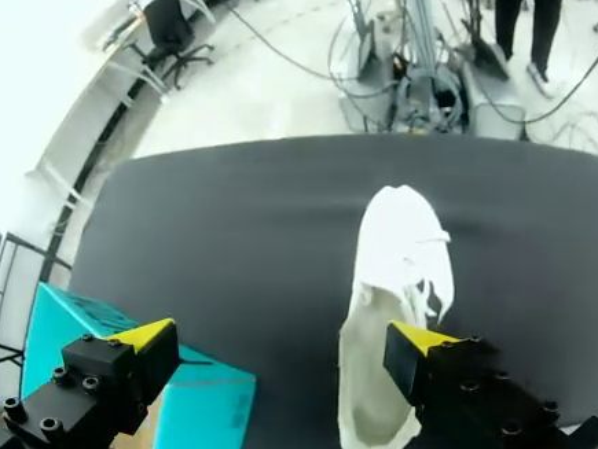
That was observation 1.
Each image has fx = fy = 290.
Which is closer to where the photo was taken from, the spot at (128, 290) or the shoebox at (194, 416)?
the shoebox at (194, 416)

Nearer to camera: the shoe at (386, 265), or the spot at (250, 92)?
the shoe at (386, 265)

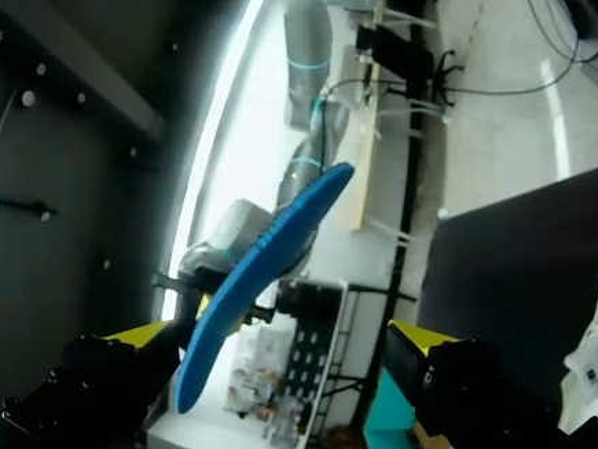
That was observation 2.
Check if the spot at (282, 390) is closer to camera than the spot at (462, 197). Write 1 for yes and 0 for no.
0

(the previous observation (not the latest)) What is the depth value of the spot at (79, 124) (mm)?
2274 millimeters

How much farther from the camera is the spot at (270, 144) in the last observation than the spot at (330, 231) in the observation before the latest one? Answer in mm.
2875 millimeters

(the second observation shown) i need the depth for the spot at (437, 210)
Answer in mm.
2547 millimeters

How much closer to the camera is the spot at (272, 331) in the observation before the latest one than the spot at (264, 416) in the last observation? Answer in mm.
2678 millimeters

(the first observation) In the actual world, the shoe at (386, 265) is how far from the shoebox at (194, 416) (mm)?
225 millimeters

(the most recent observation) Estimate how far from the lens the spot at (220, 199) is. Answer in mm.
3208 millimeters

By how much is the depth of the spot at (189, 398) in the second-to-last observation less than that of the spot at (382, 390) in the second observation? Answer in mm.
451 millimeters

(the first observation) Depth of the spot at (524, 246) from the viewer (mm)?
272 millimeters

